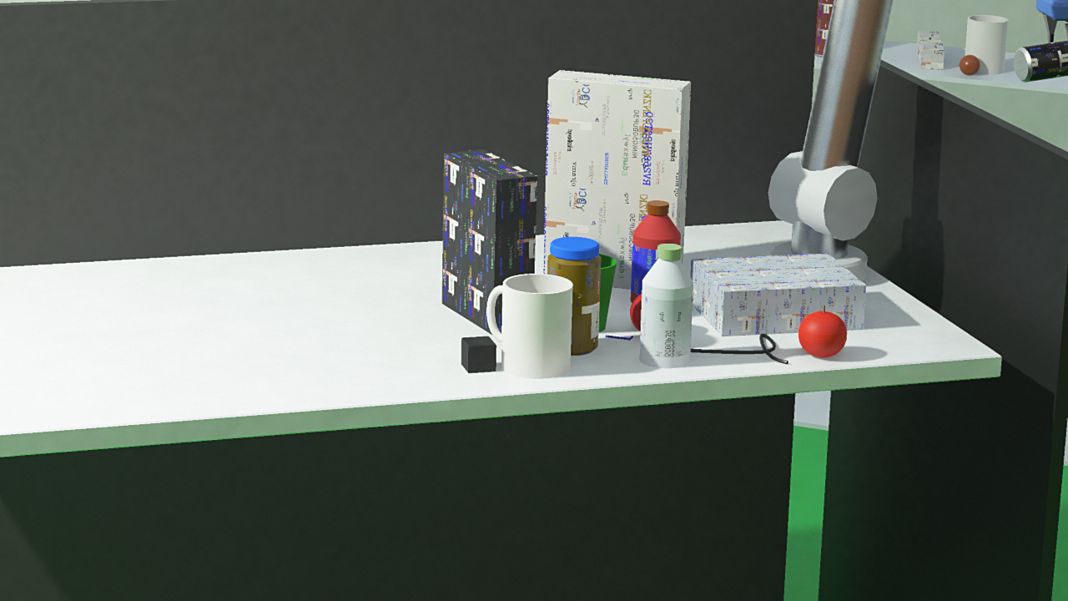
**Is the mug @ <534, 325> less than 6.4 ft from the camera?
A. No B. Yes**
A

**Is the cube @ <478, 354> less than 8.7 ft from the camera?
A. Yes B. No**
B

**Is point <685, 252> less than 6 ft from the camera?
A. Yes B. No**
B

